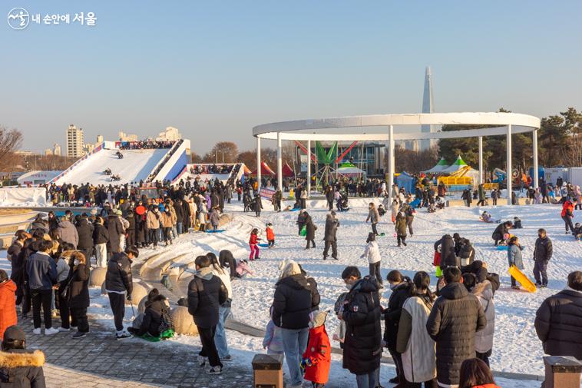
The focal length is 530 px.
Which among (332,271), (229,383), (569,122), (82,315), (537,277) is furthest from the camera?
(569,122)

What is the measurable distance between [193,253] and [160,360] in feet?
36.1

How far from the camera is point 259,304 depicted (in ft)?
38.2

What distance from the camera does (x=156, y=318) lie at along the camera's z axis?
7.69 metres

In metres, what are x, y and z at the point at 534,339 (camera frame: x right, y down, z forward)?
(4.10, 2.45, 8.93)

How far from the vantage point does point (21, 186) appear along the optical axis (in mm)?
41969

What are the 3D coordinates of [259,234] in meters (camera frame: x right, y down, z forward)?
(-1.26, 1.65, 21.58)

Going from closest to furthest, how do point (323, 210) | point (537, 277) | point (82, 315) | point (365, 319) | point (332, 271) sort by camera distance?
point (365, 319) → point (82, 315) → point (537, 277) → point (332, 271) → point (323, 210)

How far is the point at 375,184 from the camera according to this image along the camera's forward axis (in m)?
32.7

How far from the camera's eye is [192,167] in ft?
155

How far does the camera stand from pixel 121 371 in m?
6.45

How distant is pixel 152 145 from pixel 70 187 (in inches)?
749

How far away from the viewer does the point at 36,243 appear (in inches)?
308

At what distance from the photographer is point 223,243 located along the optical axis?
19.6 metres

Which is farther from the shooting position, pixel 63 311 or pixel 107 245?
pixel 107 245

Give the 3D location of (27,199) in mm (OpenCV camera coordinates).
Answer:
(-15716, 320, 31625)

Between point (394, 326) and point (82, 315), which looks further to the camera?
point (82, 315)

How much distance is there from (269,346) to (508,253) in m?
8.46

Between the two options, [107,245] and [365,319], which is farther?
[107,245]

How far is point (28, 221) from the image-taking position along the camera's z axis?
64.1 ft

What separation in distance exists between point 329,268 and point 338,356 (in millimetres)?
8150

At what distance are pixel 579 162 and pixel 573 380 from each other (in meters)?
49.9

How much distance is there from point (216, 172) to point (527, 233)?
102 ft
